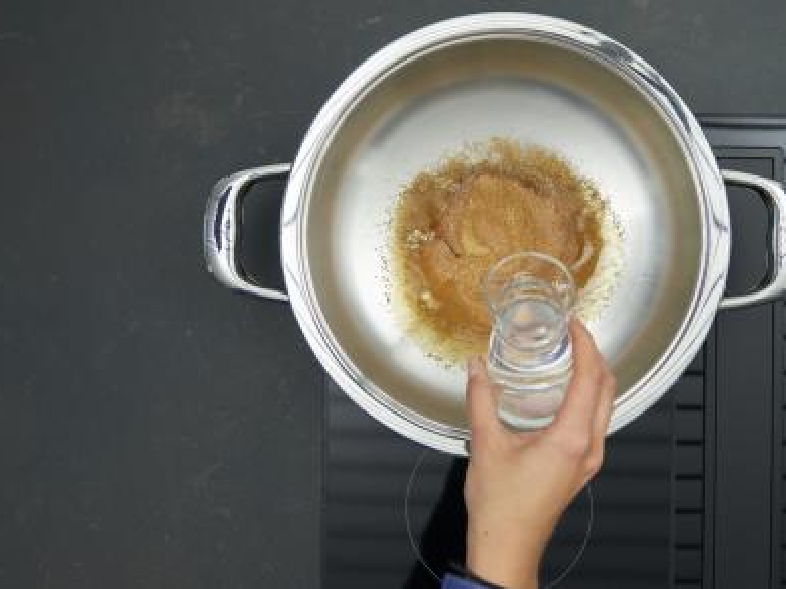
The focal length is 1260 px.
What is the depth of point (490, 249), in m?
0.76
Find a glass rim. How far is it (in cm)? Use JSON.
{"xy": [527, 257], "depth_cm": 73.4}
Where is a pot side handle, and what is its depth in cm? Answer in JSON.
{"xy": [778, 239], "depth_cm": 71.5}
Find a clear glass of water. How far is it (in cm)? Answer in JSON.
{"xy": [531, 337], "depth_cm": 64.4}
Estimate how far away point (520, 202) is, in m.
0.76
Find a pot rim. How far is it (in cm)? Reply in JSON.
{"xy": [535, 33], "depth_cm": 71.9}
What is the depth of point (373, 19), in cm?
83.2
